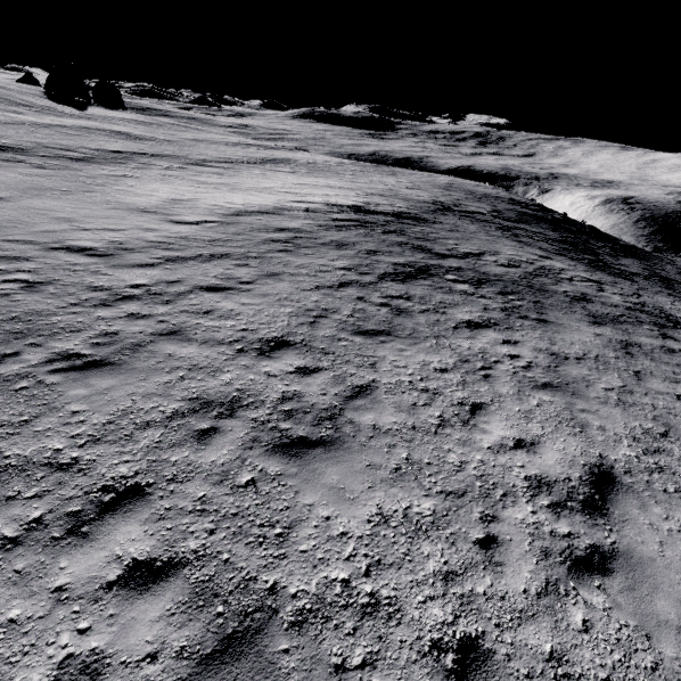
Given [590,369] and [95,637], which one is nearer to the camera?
[95,637]

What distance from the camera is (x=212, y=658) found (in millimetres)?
3188

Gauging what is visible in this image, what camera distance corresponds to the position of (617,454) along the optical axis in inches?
254

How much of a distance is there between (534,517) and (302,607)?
3.34m

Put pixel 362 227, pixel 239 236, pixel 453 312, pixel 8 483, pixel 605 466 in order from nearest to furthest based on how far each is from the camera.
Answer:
pixel 8 483 < pixel 605 466 < pixel 453 312 < pixel 239 236 < pixel 362 227

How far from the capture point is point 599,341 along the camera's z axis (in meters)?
11.1

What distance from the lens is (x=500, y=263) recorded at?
17.0 m

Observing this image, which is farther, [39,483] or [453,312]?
[453,312]

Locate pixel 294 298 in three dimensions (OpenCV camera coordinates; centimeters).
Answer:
(-125, -112, 985)

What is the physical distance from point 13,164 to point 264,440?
79.3 feet

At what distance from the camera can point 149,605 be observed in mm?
3465

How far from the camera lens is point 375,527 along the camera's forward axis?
4.51 m

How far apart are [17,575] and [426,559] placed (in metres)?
4.28

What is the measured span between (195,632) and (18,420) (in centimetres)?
407

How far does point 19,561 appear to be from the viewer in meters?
3.63

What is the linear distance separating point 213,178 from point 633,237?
8846cm

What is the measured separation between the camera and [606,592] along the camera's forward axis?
4219mm

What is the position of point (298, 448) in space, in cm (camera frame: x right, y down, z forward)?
(-63, 162, 543)

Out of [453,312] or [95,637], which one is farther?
[453,312]

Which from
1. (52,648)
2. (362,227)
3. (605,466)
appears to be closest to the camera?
(52,648)

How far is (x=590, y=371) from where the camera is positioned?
9.11 m

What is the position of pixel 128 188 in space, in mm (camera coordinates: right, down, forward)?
(-10877, -7771, 18617)

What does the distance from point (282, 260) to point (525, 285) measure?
9.61 meters
